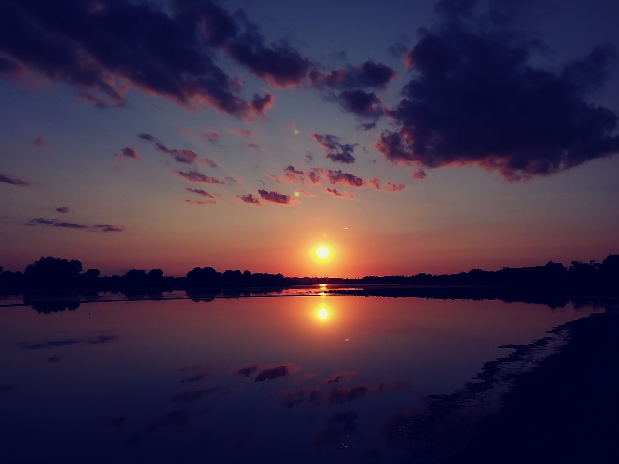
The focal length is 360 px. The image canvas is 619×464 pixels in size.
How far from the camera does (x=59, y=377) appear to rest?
17.8 metres

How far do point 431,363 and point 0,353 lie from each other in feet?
88.5

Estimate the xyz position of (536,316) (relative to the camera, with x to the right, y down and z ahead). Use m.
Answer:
(27.61, 10.28, 43.31)

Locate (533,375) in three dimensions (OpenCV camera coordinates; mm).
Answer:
(11150, 7148, 17719)

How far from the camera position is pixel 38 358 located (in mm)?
21406

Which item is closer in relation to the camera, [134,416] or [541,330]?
[134,416]

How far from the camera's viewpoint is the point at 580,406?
43.9 feet

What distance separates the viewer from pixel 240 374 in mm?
18312

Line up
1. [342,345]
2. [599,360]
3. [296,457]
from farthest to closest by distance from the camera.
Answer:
[342,345]
[599,360]
[296,457]

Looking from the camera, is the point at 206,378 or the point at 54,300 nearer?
the point at 206,378

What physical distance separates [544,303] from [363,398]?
196ft

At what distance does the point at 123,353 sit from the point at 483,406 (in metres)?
20.8

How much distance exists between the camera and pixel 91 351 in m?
23.2

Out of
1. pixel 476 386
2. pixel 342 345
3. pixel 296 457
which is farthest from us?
pixel 342 345

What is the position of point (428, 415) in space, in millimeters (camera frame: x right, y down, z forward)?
(4314, 6686, 12914)

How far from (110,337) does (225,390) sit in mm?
16891

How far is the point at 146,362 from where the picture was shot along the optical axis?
20.5 m

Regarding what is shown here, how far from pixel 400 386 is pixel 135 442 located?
11.1 m

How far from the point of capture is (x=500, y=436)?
1105 centimetres

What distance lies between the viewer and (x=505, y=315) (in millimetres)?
43656

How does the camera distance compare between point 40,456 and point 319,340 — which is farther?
point 319,340

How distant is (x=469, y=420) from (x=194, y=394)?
10949 millimetres

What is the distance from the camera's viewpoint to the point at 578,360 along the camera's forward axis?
2016cm
